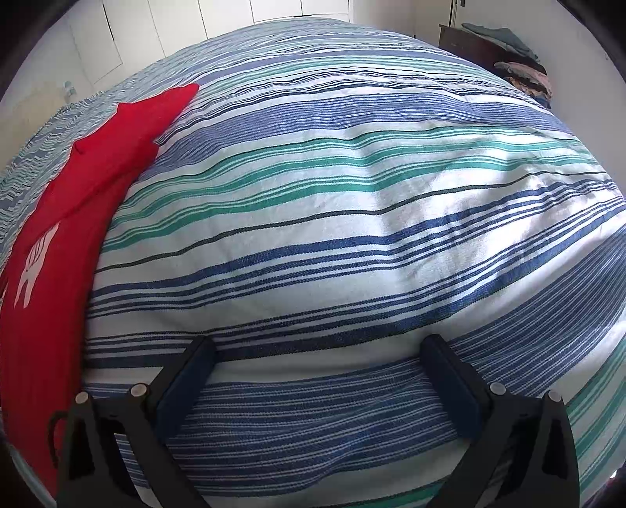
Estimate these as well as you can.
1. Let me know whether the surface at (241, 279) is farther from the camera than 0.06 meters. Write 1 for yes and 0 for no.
1
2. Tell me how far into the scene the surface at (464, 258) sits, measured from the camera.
approx. 0.090 meters
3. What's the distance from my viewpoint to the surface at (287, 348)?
approx. 0.090 meters
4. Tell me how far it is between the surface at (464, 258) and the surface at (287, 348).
approx. 0.083 meters
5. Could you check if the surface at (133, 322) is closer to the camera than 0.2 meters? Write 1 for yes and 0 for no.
1
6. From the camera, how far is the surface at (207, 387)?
approx. 0.086 meters
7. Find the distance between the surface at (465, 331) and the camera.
approx. 0.087 meters
